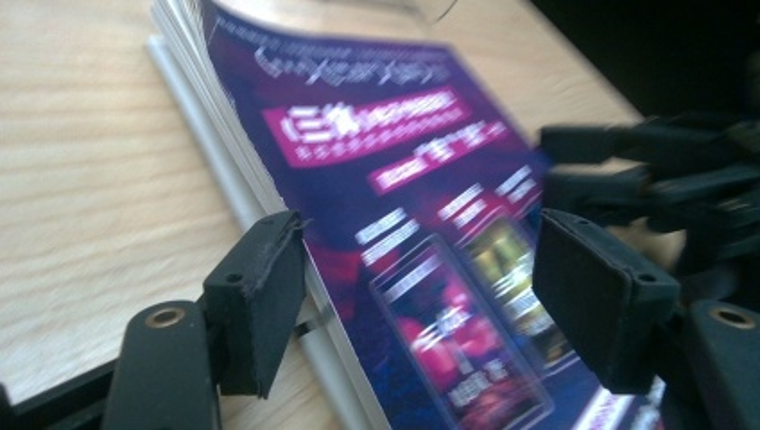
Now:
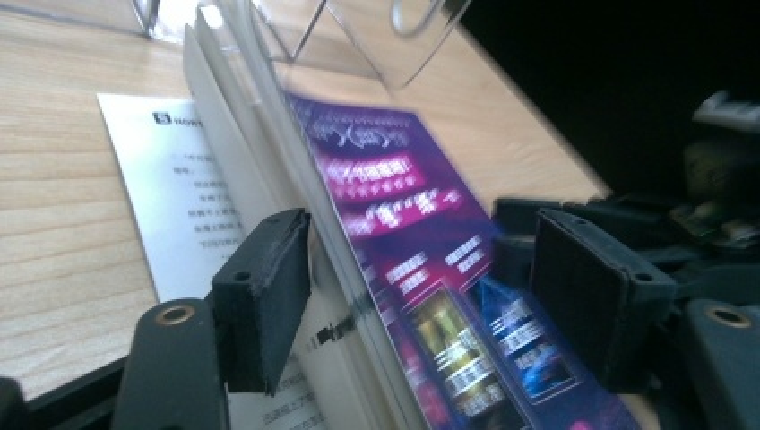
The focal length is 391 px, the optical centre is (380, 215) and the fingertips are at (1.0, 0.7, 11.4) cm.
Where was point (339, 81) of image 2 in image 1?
[375, 18]
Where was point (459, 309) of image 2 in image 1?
[518, 235]
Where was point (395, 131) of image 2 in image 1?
[434, 65]
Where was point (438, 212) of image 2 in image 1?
[486, 144]
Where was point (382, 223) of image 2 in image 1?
[432, 159]
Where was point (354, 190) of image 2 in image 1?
[399, 130]
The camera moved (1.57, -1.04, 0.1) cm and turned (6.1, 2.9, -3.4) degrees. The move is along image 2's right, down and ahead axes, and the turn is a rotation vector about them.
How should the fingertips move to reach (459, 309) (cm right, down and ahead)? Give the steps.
Match in image 1: (518, 235)
Lens distortion: small
Corrected for the turn = (518, 235) rotated by (-6.1, -2.9, 3.4) degrees = (495, 284)
Shift in x = 495 - 459 = 36 px
Pixels from centre = 495 - 380 = 115 px
Depth = (focal length * move right - pixels from centre * move ahead) / shift = (391 * 1.57 - 115 * 0.1) / 36 = (613.87 - 11.5) / 36 = 602.37 / 36 = 16.7 cm
Right of the camera = (x - centre x) * depth / focal length = (459 - 380) * 16.7 / 391 = 3.4 cm
Down from the camera = (y - centre y) * depth / focal length = (309 - 215) * 16.7 / 391 = 4.0 cm
From the fingertips = (right, down, depth) - fingertips = (3.4, 4.0, 16.7) - (1.0, 0.7, 11.4) = (2.4, 3.3, 5.3) cm
Between the fingers? no
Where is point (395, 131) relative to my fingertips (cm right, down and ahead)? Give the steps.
Match in image 1: (434, 65)
Lens distortion: small
Corrected for the turn = (434, 65) rotated by (-6.1, -2.9, 3.4) degrees = (420, 114)
Shift in x = 420 - 395 = 25 px
Pixels from centre = 420 - 380 = 40 px
Depth = (focal length * move right - pixels from centre * move ahead) / shift = (391 * 1.57 - 40 * 0.1) / 25 = (613.87 - 4) / 25 = 609.87 / 25 = 24.4 cm
Right of the camera = (x - centre x) * depth / focal length = (395 - 380) * 24.4 / 391 = 0.9 cm
Down from the camera = (y - centre y) * depth / focal length = (131 - 215) * 24.4 / 391 = -5.2 cm
From the fingertips = (right, down, depth) - fingertips = (0.9, -5.2, 24.4) - (1.0, 0.7, 11.4) = (-0.1, -5.9, 13.0) cm
Between the fingers? no
